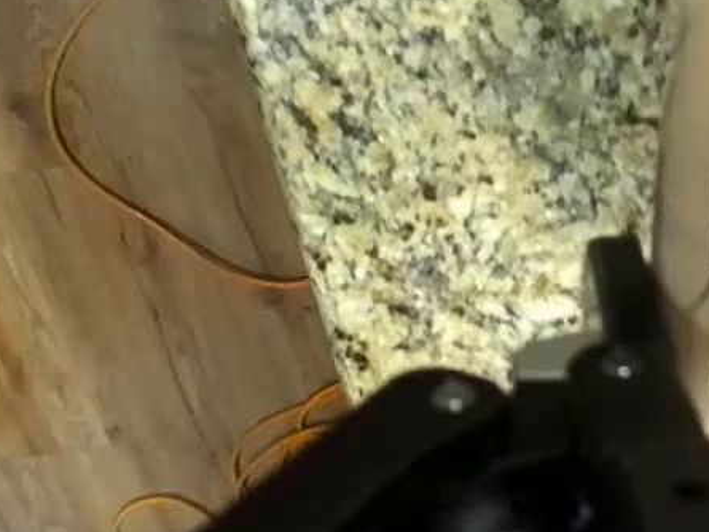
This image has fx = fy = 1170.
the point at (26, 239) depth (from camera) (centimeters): 161.1
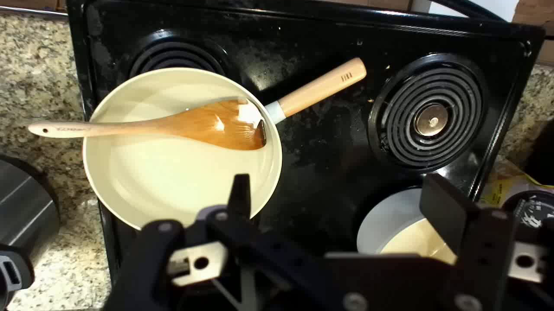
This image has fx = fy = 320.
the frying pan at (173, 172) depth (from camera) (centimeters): 54.0
